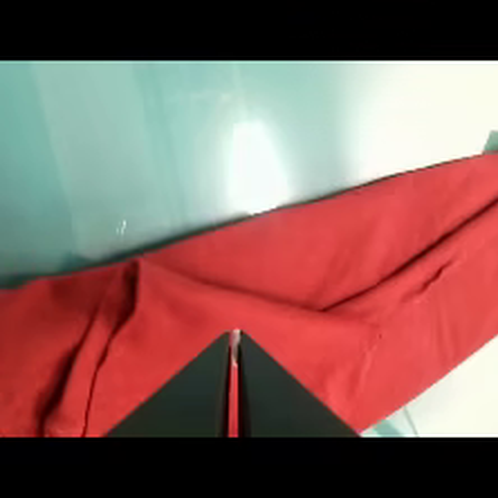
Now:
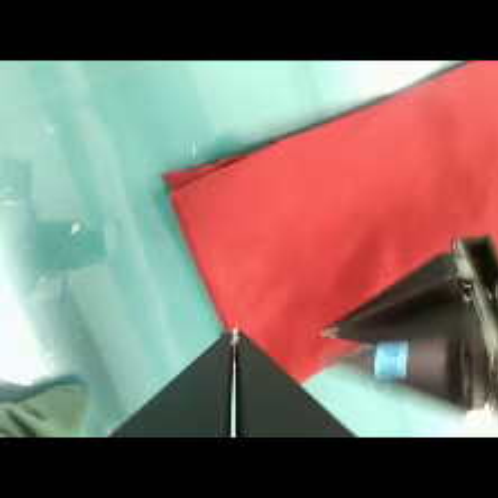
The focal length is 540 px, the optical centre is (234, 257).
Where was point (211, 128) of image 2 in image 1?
[148, 198]
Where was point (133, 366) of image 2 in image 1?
out of view
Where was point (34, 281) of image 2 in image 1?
out of view
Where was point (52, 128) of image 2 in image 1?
out of view
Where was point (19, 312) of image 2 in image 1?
out of view
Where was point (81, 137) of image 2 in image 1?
out of view
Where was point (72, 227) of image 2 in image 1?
out of view
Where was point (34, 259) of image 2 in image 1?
out of view
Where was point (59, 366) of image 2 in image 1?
out of view
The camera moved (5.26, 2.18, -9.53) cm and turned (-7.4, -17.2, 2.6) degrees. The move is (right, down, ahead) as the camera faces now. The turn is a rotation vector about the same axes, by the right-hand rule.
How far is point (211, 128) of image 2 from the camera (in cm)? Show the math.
Match in image 1: (148, 198)
Lens distortion: small
Without the rotation = (148, 198) rotated by (7.4, 17.2, -2.6) degrees = (307, 126)
Disparity in x = 307 - 211 = 96 px
Pixels from centre = 307 - 234 = 73 px
Depth = (focal length * move right - pixels from centre * move ahead) / disparity = (540 * 5.26 - 73 * (-9.53)) / 96 = (2840.4 - (-695.69)) / 96 = 3536.09 / 96 = 36.8 cm
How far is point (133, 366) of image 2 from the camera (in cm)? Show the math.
Match in image 1: out of view, so can't triangulate
Depth by eye ~ 37.8 cm
